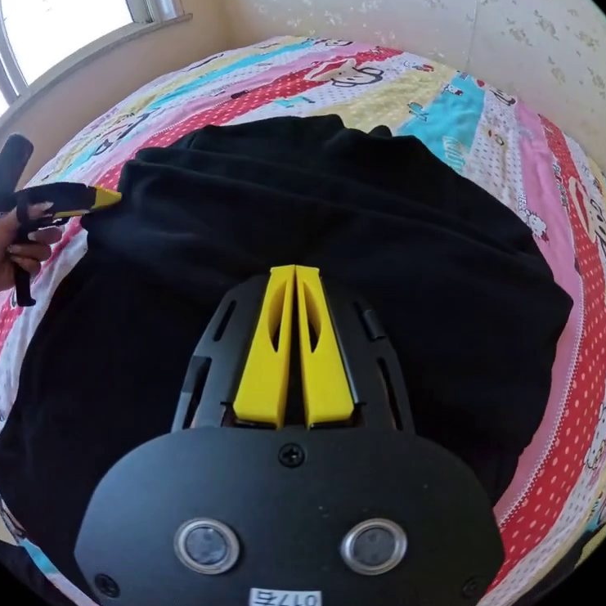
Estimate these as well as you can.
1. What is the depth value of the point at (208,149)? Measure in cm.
20.2 centimetres.
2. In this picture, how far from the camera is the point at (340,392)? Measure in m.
0.068 metres.
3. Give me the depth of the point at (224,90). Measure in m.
0.339 metres.
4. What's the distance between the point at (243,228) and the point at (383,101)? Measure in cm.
35.9 centimetres.
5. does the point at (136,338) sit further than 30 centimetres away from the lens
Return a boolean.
False
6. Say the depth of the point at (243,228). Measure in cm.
16.6 centimetres.
